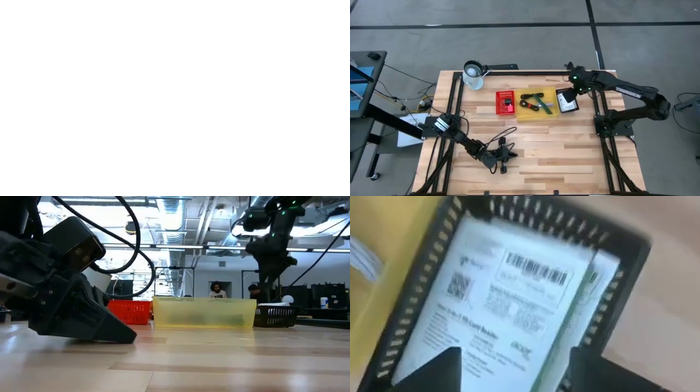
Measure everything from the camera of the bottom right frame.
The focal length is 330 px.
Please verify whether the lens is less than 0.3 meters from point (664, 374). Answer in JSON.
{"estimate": true}
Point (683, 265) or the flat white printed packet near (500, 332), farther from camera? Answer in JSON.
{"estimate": "point (683, 265)"}
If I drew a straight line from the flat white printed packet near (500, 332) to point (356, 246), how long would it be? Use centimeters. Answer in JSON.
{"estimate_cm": 12.4}
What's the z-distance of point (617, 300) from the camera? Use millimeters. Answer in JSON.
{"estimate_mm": 178}
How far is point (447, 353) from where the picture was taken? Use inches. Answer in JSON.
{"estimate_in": 3.8}
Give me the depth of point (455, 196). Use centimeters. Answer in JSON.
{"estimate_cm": 17.4}
